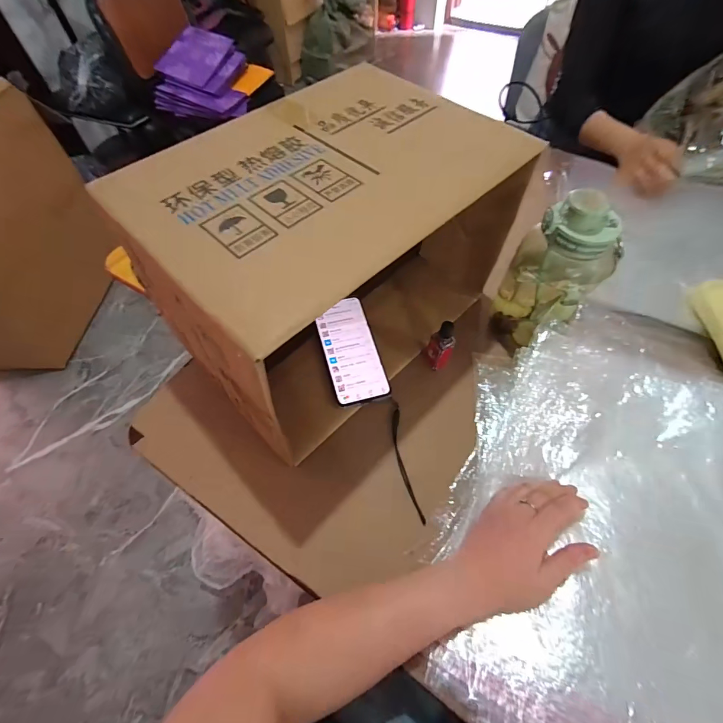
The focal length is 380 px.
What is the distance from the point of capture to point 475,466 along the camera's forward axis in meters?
0.463

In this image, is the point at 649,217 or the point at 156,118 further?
the point at 156,118

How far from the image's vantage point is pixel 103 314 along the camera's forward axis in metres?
1.449

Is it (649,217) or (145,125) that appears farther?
(145,125)

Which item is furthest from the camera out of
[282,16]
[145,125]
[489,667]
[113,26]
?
[282,16]

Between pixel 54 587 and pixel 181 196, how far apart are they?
1.191 meters

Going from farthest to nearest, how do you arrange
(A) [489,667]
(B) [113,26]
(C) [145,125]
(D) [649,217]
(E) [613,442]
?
(C) [145,125] > (B) [113,26] > (D) [649,217] > (E) [613,442] > (A) [489,667]

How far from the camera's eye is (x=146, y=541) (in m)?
1.042

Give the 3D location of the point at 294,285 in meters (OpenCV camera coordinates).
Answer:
(-0.054, -0.061, 0.293)

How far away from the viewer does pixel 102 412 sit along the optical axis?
4.136 ft

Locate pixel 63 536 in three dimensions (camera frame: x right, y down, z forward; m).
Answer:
(-0.844, 0.492, 1.053)

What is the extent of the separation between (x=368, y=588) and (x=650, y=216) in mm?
830

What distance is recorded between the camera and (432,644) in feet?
1.209

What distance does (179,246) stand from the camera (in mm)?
312

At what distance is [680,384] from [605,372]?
86 mm

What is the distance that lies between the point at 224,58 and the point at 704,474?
1.945m

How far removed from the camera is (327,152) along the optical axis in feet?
1.271

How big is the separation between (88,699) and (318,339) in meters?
1.070

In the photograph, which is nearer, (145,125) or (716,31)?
(716,31)

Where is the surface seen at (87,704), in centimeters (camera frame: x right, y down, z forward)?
(-63.9, 79.7, 87.7)

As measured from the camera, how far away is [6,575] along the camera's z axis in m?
1.000

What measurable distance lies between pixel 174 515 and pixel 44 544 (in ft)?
1.172

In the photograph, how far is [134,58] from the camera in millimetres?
1343
